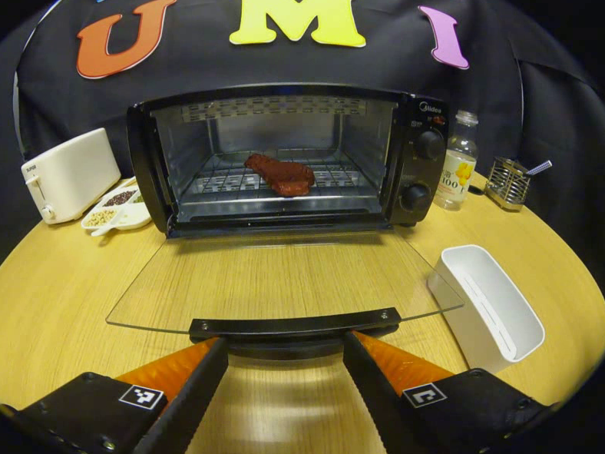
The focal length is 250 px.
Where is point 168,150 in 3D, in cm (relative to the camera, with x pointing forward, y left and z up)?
(22.7, 14.4, 9.6)

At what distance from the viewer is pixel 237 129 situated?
395mm

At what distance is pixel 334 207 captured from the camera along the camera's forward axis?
10.96 inches

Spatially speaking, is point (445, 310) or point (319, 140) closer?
point (445, 310)

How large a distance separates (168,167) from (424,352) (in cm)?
31.9

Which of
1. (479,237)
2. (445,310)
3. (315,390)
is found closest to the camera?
(315,390)

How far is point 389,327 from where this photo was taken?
0.508 feet

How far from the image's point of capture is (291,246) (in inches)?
10.98

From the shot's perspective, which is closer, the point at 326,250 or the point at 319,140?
the point at 326,250

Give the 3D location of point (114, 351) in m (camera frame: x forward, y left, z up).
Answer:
(0.142, 0.166, -0.125)

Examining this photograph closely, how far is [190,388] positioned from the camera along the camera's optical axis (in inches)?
2.96

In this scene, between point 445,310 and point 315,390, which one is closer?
point 315,390

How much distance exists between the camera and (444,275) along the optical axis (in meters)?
0.190

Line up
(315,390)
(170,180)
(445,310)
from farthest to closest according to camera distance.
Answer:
(170,180) → (445,310) → (315,390)

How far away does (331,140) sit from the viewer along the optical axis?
0.429 m

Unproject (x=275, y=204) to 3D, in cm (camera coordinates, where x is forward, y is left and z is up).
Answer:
(27.9, 3.1, 2.9)

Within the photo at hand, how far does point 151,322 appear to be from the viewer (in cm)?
17.9

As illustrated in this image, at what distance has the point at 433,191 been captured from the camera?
0.252 m

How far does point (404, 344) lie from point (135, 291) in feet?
0.870

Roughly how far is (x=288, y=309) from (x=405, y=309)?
0.107 metres

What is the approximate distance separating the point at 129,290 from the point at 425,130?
0.361 metres

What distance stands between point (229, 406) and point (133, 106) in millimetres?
296

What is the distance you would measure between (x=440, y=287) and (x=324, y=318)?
0.122 m
